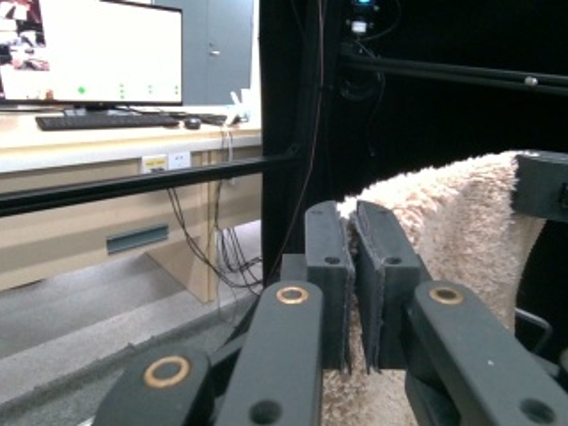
In the comparison between point (x=64, y=201) and point (x=82, y=233), the closer to the camera is point (x=64, y=201).
In the comparison between point (x=460, y=84) and point (x=134, y=155), the closer to the camera is point (x=460, y=84).
In the comparison between point (x=50, y=201) and point (x=100, y=347), the closer to the camera is point (x=50, y=201).
